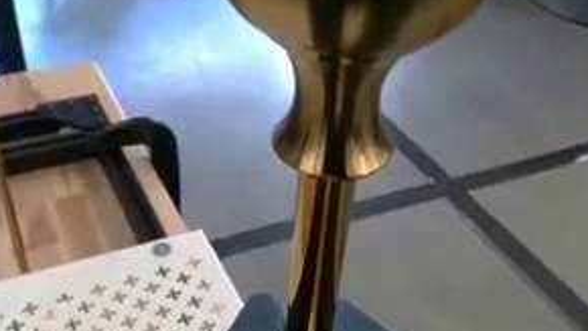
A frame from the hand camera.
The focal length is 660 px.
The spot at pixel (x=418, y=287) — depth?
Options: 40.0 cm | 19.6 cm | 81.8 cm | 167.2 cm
167.2 cm

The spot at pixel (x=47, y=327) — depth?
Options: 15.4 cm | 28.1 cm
28.1 cm

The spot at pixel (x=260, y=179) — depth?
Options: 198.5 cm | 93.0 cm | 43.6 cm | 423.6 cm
198.5 cm

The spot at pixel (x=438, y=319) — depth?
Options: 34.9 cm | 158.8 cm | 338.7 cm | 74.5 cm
158.8 cm

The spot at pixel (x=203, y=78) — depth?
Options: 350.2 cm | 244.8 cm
244.8 cm

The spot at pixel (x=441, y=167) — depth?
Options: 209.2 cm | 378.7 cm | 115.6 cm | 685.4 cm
209.2 cm

